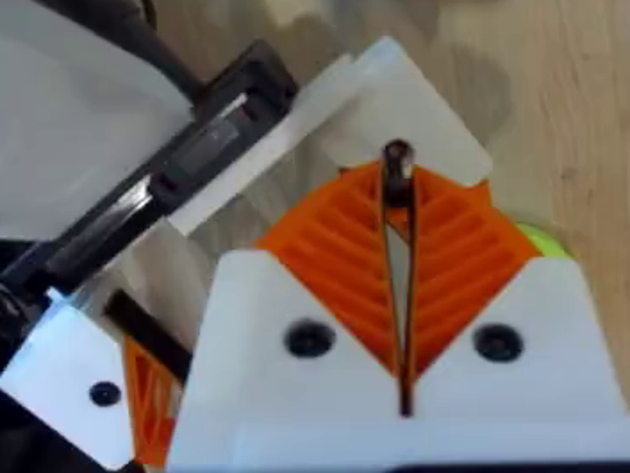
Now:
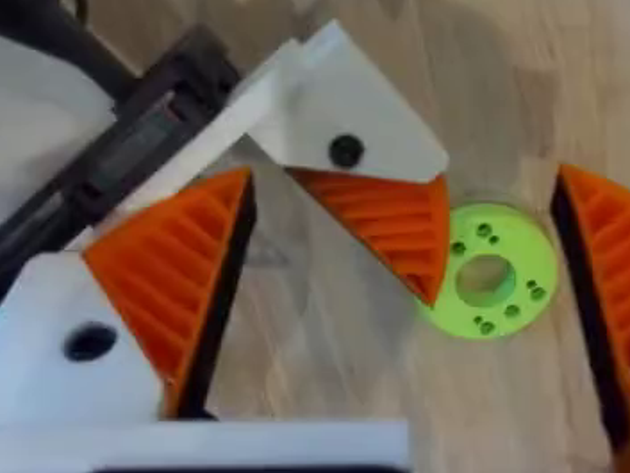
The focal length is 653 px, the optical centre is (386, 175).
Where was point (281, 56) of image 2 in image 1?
[338, 67]
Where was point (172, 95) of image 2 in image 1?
[244, 98]
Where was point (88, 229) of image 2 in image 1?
[162, 219]
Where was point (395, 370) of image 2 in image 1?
hidden
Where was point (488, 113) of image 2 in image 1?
[514, 135]
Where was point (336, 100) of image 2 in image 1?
[389, 109]
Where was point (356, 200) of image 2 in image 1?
hidden
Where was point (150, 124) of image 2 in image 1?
[224, 123]
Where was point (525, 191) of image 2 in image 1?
[550, 212]
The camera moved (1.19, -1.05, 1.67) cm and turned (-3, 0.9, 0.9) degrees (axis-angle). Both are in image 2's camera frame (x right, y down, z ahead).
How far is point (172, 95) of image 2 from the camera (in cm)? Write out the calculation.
Match in image 1: (244, 98)
Lens distortion: small
With the camera's turn undone = (244, 98) rotated by (3, -0.9, -0.9) degrees = (231, 65)
Disparity in x = 231 - 172 = 59 px
Pixels from centre = 231 - 386 = -155 px
Depth = (focal length · move right - pixels from centre · move ahead) / disparity = (653 · 1.19 - (-155) · 1.67) / 59 = (777.07 - (-258.85)) / 59 = 1035.92 / 59 = 17.6 cm
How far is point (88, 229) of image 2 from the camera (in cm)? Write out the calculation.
Match in image 1: (162, 219)
Lens distortion: small
With the camera's turn undone = (162, 219) rotated by (3, -0.9, -0.9) degrees = (151, 188)
Disparity in x = 151 - 88 = 63 px
Pixels from centre = 151 - 386 = -235 px
Depth = (focal length · move right - pixels from centre · move ahead) / disparity = (653 · 1.19 - (-235) · 1.67) / 63 = (777.07 - (-392.45)) / 63 = 1169.52 / 63 = 18.6 cm
